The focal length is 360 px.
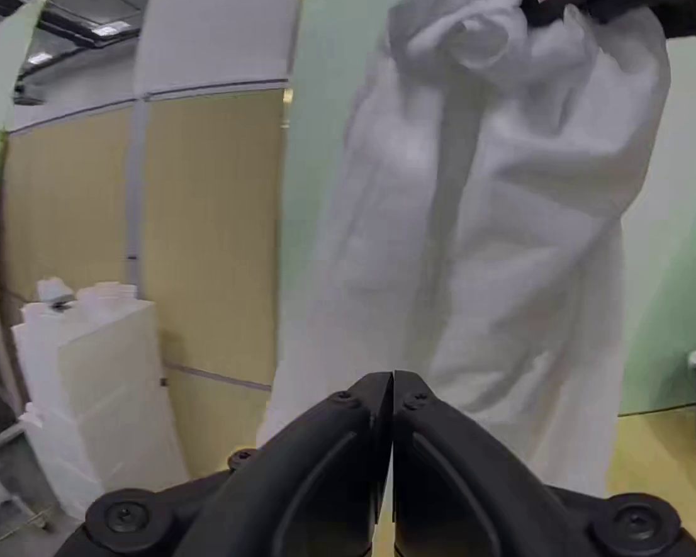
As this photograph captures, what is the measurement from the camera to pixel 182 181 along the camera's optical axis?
2.386ft

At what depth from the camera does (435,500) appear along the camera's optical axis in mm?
76

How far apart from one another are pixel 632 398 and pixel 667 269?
0.945ft

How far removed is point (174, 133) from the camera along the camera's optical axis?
2.342ft

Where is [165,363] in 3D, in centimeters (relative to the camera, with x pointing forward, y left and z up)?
(83.2, 46.1, -22.6)

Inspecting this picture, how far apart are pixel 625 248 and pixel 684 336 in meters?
0.271

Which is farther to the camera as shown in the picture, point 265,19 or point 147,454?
point 147,454

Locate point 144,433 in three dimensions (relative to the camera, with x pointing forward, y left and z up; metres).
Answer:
(0.694, 0.462, -0.365)

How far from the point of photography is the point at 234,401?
31.59 inches

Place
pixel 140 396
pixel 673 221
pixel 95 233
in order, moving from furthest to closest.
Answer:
pixel 95 233 → pixel 140 396 → pixel 673 221

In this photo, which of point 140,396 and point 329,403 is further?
point 140,396

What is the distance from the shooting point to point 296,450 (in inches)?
2.86

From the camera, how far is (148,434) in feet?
2.335

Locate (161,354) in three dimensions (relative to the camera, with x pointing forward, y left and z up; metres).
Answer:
(0.829, 0.471, -0.203)

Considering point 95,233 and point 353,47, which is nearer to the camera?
point 353,47

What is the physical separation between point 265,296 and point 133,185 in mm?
444

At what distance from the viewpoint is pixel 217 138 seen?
0.690 meters

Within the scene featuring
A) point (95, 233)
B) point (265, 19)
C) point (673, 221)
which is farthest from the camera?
point (95, 233)

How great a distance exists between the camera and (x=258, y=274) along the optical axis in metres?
0.720

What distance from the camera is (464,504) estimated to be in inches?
2.42

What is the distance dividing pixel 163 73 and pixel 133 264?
0.474 meters

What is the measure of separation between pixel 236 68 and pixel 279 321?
0.544 metres

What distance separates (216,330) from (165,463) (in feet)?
1.275
